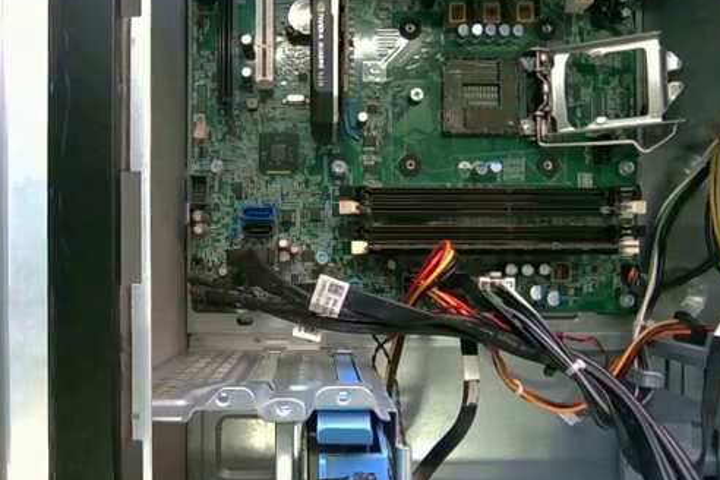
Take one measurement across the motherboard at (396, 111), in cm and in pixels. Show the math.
Physical size ~ 23.7 cm
Edge pixels: (192, 111), (637, 111)
Size in the image = 637 - 192 = 445 px
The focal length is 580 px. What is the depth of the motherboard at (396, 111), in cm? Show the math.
Depth = focal length * physical size / size in the image = 580 * 23.7 / 445 = 30.9 cm
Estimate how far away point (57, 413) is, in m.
0.16
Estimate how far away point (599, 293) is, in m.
0.32
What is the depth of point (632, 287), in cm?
30.9
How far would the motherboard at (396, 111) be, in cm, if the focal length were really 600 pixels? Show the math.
Depth = focal length * physical size / size in the image = 600 * 23.7 / 445 = 32.0 cm
